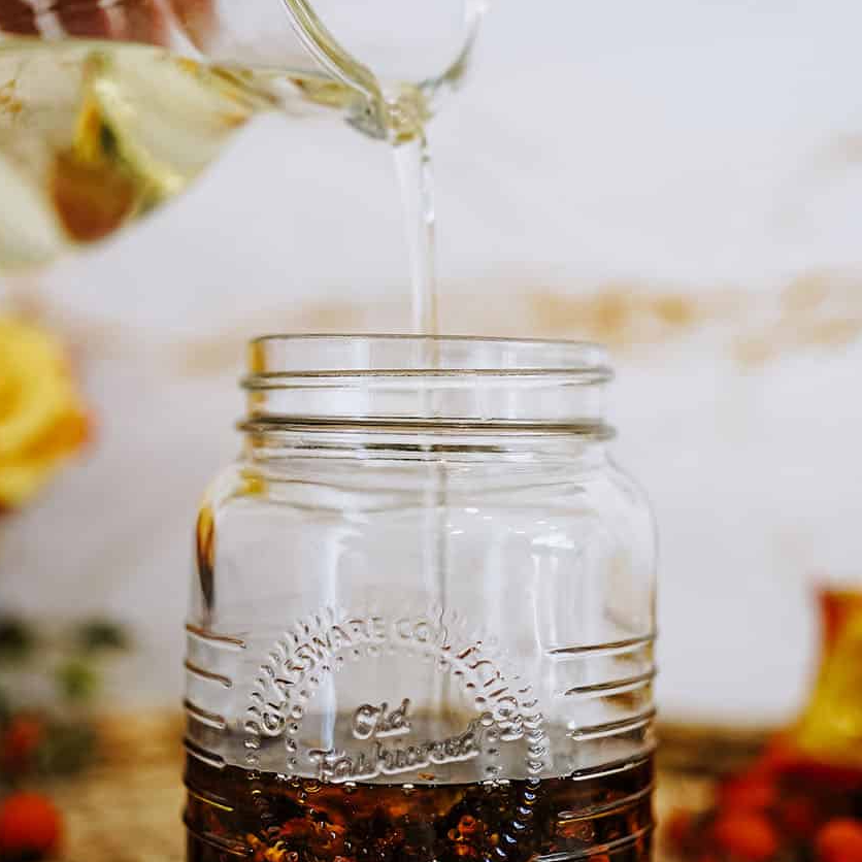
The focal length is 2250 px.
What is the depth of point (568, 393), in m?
0.428
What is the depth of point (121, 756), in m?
0.612
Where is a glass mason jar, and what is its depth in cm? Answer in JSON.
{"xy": [420, 688], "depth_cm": 42.1}
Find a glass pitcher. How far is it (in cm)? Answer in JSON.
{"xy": [181, 23], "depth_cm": 44.0}
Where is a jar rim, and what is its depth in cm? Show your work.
Location: (426, 384)
Edges: (243, 380), (602, 390)
Span in pixels = √((602 − 243)² + (390 − 380)²) = 359 px
Real span ≈ 6.7 cm
Depth = focal length × real span / span in pixels = 2250 × 6.7 / 359 = 42.0 cm
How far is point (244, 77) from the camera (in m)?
0.443
